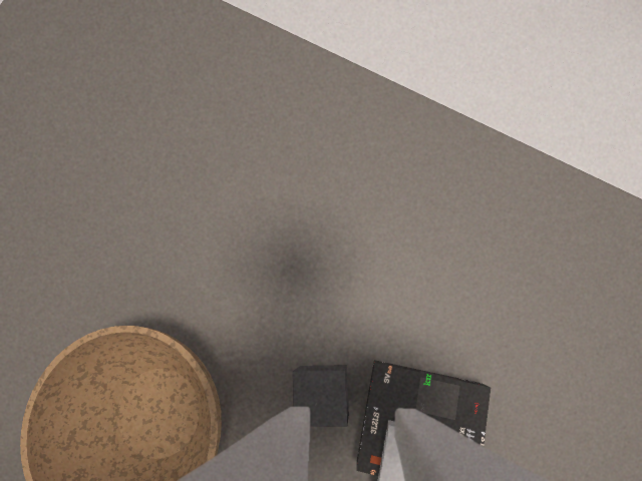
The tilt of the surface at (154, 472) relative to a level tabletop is 49°.
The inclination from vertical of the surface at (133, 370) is 43°.
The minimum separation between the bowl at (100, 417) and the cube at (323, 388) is 4.3 centimetres.
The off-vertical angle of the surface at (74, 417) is 32°.
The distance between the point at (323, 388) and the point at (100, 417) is 16.0 centimetres.
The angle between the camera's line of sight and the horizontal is 77°.
